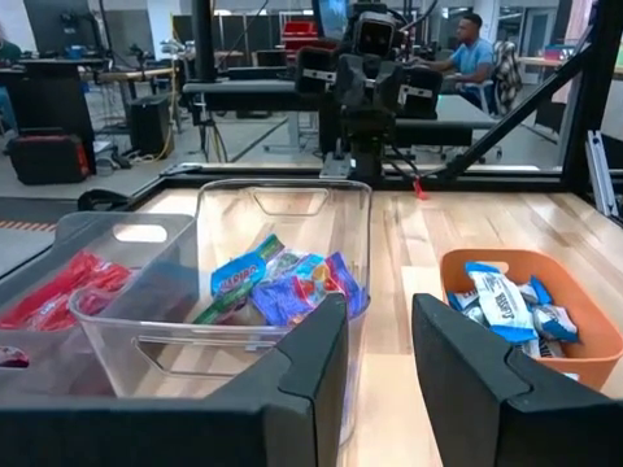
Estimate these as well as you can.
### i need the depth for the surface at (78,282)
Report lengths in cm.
Roughly 38.3 cm from the viewpoint.

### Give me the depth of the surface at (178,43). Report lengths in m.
It's about 4.742 m away.

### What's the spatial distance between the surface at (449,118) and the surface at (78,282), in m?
That's roughly 0.901 m.

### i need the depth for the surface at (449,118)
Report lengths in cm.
I'd say 102.0 cm.

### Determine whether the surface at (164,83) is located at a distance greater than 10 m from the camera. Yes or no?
no

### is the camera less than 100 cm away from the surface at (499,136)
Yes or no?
yes

